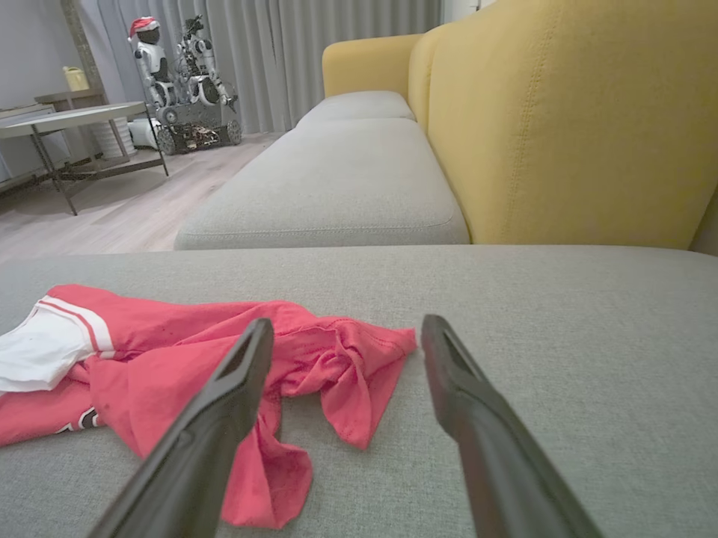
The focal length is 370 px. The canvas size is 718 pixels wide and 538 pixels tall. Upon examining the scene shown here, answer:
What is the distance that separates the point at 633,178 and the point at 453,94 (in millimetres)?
551

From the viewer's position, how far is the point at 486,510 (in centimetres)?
6.3

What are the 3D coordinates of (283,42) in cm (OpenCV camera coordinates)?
(-68.6, -202.8, 341.3)

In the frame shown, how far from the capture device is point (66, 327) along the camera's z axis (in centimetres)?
31.1

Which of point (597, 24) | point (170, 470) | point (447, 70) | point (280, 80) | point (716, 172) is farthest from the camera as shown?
point (280, 80)

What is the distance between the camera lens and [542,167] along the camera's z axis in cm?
52.8

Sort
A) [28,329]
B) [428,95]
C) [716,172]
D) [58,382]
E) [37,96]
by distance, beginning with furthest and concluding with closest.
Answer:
[37,96] > [428,95] > [716,172] > [28,329] > [58,382]

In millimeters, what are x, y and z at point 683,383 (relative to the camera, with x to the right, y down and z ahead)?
(230, 81, 257)

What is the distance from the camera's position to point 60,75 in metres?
2.868

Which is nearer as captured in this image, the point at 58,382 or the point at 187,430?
the point at 187,430

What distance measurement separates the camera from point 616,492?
0.195 metres

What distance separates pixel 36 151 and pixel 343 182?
2.578 m

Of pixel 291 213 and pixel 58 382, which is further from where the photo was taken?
pixel 291 213

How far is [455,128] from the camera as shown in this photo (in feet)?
2.925

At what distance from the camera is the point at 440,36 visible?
135.3 cm

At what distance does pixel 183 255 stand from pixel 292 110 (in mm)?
3527

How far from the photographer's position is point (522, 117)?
52.0 cm

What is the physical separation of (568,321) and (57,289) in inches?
19.74

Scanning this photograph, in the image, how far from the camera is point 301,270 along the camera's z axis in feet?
1.395

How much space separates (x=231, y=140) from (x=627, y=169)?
3.293m

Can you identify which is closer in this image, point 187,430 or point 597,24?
point 187,430

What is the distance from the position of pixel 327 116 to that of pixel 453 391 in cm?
183.3

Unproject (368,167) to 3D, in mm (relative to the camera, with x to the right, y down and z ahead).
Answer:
(20, -231, 866)
